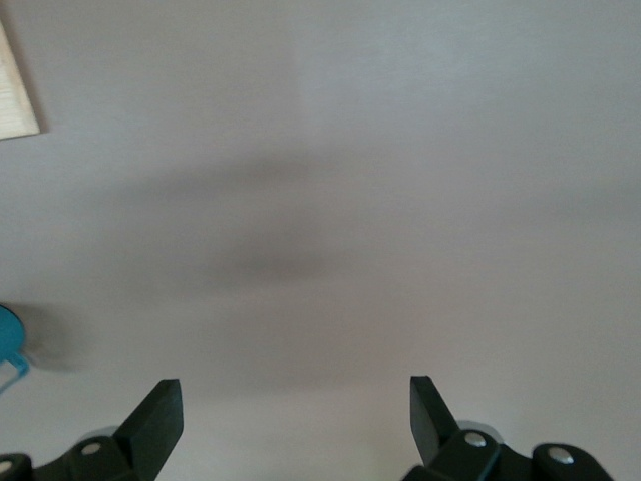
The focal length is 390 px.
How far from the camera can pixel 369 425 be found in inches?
19.61

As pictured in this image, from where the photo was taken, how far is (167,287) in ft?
1.485

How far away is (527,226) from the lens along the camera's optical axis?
407mm

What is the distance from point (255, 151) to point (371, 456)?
42.0cm

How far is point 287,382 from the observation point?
1.588 feet

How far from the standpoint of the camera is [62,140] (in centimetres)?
40.6

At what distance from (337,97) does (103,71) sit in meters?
0.233

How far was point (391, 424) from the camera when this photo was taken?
49.6 cm

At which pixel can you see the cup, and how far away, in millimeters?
(8, 337), 453 millimeters

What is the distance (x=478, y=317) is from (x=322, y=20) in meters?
0.354

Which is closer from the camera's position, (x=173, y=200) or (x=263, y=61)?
(x=263, y=61)

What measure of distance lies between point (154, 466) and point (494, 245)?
38.3 centimetres

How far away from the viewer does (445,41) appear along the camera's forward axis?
35.8 centimetres

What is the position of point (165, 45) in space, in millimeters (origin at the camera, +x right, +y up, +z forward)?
(-150, 188, 372)

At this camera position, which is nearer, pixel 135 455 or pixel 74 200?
pixel 135 455

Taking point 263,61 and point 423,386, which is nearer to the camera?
point 423,386

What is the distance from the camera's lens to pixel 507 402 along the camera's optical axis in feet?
1.562

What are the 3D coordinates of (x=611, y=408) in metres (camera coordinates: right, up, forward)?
(0.358, -0.206, 0.470)
